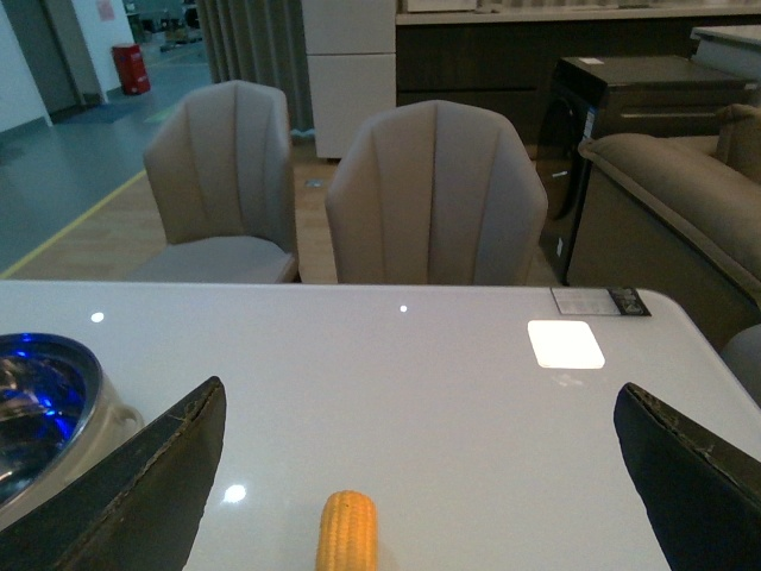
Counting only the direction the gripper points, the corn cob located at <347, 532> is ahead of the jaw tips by 0.15 meters.
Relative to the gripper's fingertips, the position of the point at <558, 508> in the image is lower.
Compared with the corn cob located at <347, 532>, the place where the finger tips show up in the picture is higher.
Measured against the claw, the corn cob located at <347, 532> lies left.
